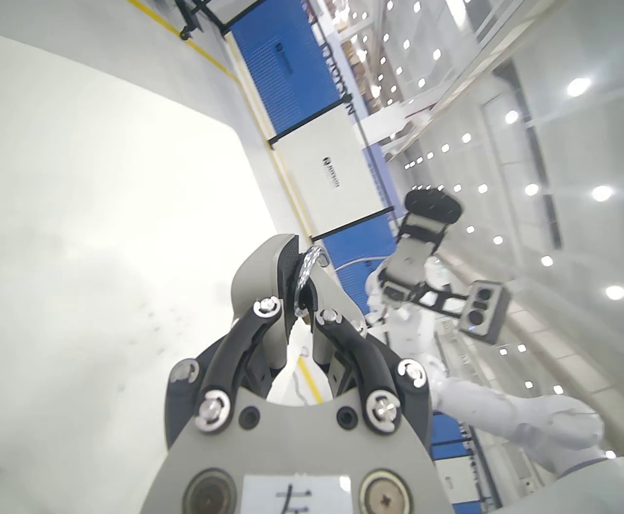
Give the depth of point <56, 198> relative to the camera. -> 0.20 m, roughly.
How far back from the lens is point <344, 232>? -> It's about 3.27 m away.
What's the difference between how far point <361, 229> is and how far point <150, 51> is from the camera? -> 1.74 m.
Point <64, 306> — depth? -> Depth: 0.19 m.
